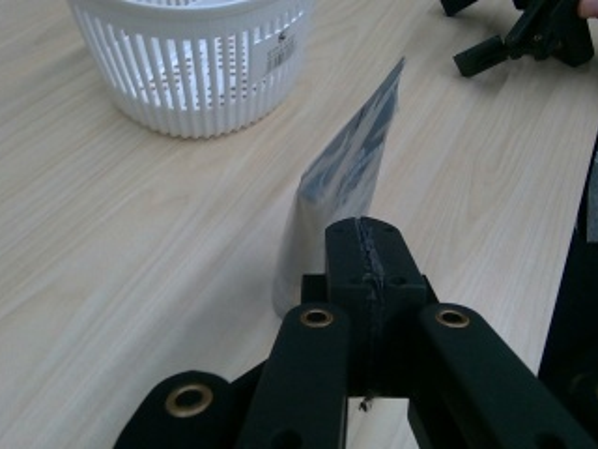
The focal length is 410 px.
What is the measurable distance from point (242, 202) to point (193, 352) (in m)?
0.097

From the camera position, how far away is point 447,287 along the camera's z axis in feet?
0.817

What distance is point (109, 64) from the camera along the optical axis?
0.804 feet

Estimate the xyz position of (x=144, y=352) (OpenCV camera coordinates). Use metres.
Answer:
(-0.079, 0.066, 0.214)

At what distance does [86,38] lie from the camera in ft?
0.782

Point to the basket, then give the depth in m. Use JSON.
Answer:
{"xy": [199, 85], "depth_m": 0.244}

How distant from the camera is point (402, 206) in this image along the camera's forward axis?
27.7cm

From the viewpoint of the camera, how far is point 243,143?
29.3 centimetres

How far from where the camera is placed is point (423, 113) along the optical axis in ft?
1.082

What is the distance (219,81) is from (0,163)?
5.86 inches

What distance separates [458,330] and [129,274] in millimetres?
207

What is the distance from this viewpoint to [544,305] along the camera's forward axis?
0.813 feet

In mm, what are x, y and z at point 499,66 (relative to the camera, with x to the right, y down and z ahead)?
(191, -150, 372)

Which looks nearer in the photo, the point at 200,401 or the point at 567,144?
the point at 200,401

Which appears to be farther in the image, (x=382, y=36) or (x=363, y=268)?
(x=382, y=36)

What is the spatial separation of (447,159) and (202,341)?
217 millimetres

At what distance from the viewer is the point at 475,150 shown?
0.313 metres

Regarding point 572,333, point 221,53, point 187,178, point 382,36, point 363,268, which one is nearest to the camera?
point 363,268

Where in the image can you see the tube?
[348,159]
